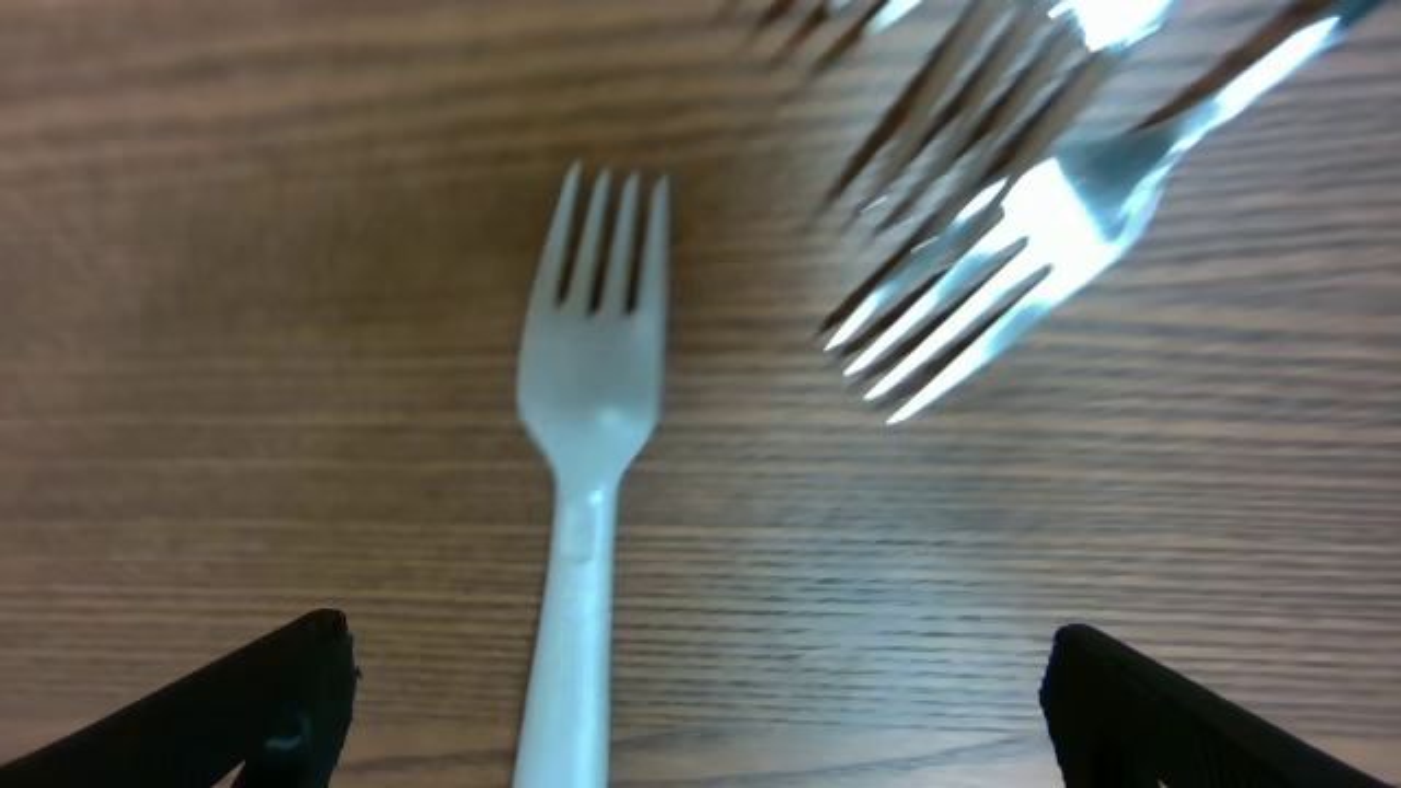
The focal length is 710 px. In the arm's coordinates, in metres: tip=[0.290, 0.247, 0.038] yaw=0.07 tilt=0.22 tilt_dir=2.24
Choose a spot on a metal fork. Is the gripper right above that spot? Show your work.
Metal fork: at (596, 318)
Spot straight below the gripper: (728, 501)
Error right in the picture: about -0.023 m
Error up in the picture: about 0.037 m
Picture right, in the arm's axes = (cos(yaw), sin(yaw)) = (cos(0.07), sin(0.07)) = (0.998, 0.070)
Picture up, in the arm's axes = (-sin(yaw), cos(yaw)) = (-0.070, 0.998)
Move = error right * picture right + error up * picture up = -0.023 * (0.998, 0.070) + 0.037 * (-0.070, 0.998) = (-0.026, 0.035) m
New position = tip + move = (0.290, 0.247) + (-0.026, 0.035) = (0.264, 0.282) m
Distance to move = sqrt((-0.026)^2 + 0.035^2) = 0.044 m
Lined up (within 0.02 m)? 0.044 >= 0.02, so no
